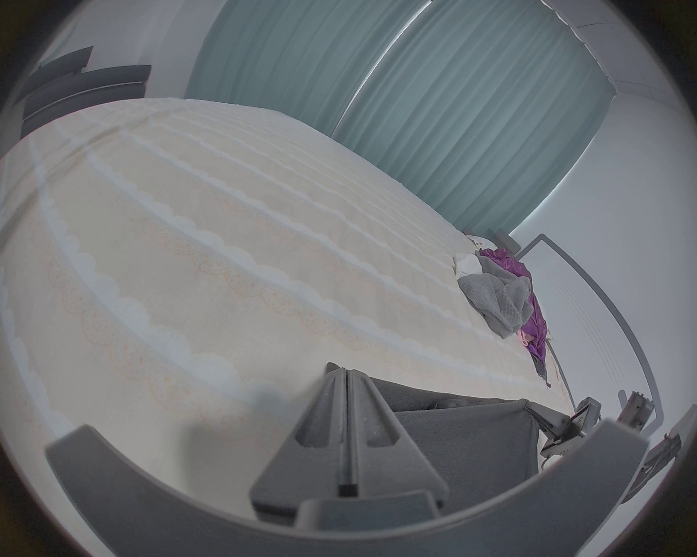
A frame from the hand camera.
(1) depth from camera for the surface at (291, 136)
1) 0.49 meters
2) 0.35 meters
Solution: 1)
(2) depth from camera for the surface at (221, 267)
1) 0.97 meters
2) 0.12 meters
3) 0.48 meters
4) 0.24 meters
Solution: 2)
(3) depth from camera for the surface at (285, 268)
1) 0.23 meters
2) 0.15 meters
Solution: 2)
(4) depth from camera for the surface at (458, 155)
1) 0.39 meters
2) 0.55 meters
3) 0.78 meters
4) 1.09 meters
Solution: 4)
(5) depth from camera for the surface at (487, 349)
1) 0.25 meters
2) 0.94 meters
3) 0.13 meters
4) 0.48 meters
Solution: 1)
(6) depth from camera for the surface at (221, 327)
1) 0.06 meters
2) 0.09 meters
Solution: 2)
